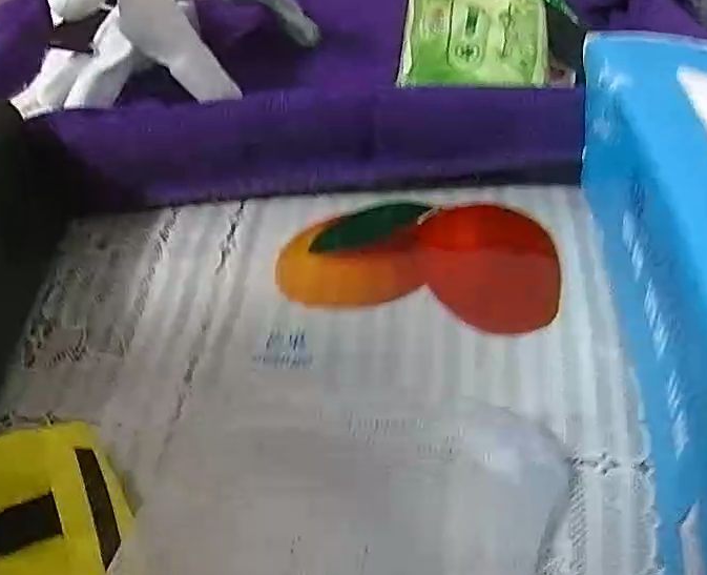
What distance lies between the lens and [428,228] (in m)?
0.20

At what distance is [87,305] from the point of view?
7.78 inches

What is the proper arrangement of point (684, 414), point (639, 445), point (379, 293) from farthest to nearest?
point (379, 293)
point (639, 445)
point (684, 414)

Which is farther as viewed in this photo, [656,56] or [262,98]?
[262,98]

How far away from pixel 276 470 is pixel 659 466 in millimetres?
91

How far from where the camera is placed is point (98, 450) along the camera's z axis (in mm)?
145

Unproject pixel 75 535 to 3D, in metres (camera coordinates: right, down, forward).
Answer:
(-0.060, 0.053, 0.124)

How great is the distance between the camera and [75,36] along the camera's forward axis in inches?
9.58

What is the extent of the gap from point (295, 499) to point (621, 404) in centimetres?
8.5

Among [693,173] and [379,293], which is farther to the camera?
[379,293]

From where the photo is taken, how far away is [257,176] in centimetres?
21.0

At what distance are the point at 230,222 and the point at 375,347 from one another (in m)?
0.07

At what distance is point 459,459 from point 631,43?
0.12 metres

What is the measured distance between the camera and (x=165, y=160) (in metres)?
0.21

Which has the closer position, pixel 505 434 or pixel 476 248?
pixel 505 434

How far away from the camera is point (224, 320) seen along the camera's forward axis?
0.608 ft

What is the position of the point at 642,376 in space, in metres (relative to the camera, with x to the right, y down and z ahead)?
(0.072, 0.018, 0.149)

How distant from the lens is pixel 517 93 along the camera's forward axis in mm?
189

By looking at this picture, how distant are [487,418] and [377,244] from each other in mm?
67

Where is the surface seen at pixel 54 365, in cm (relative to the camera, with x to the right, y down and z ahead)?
(-9.1, 2.1, 18.2)

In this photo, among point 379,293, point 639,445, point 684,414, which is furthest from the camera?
point 379,293

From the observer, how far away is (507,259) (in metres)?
0.19

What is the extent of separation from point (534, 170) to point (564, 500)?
11.1 cm
